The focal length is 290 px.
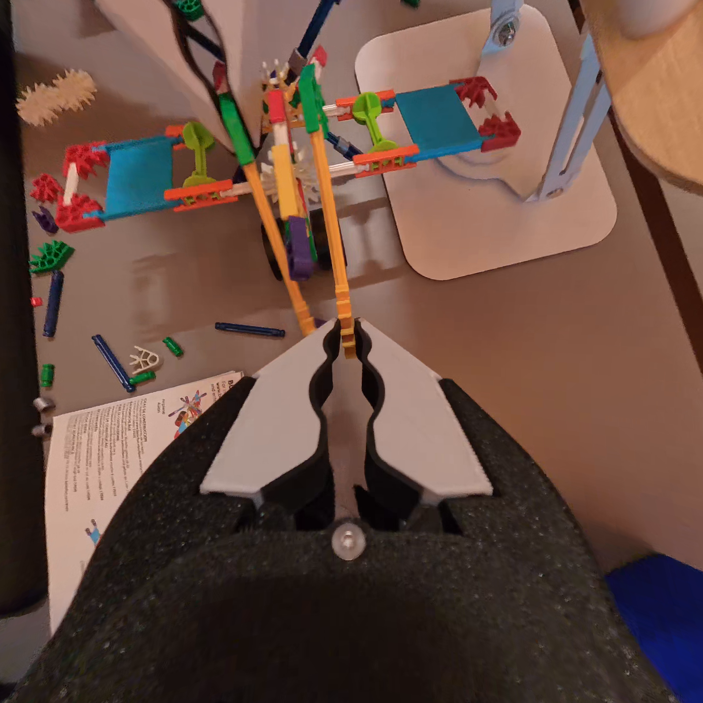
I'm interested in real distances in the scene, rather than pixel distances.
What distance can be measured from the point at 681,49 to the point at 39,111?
1.408 ft

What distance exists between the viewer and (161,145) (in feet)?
0.597

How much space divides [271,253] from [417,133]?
0.409ft

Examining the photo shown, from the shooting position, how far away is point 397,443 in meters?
0.073

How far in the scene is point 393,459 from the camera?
0.070m

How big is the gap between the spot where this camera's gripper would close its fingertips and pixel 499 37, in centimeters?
27.2

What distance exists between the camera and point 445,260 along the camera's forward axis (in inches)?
9.15

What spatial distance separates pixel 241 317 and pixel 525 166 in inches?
10.09

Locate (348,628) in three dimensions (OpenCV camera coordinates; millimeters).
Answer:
(0, 39, 42)

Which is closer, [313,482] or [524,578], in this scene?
[524,578]

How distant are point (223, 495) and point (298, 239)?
0.082 meters

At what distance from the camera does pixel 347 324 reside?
13.7cm

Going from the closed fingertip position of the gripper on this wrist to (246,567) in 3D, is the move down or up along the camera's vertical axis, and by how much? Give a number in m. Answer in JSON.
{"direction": "down", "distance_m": 0.050}

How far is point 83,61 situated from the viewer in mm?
272

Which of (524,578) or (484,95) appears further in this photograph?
(484,95)

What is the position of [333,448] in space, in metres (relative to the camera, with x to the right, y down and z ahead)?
(-0.014, 0.073, 0.222)

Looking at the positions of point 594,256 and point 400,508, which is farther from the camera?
point 594,256

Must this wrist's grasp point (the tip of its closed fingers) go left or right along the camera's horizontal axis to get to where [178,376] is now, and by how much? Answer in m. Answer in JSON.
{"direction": "left", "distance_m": 0.138}

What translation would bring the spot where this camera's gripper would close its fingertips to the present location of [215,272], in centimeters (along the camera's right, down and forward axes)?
(-11.3, -5.0, 9.1)

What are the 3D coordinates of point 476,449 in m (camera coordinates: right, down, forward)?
(0.031, 0.024, 0.072)

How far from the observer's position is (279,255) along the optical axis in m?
0.158

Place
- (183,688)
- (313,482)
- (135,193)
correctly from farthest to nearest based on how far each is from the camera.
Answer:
1. (135,193)
2. (313,482)
3. (183,688)

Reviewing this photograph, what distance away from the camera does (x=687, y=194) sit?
232 mm

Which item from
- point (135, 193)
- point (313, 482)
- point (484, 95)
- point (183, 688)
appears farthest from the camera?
point (484, 95)

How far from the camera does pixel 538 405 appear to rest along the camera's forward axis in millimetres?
219

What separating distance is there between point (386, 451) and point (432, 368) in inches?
6.43

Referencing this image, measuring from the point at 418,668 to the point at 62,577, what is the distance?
0.925 feet
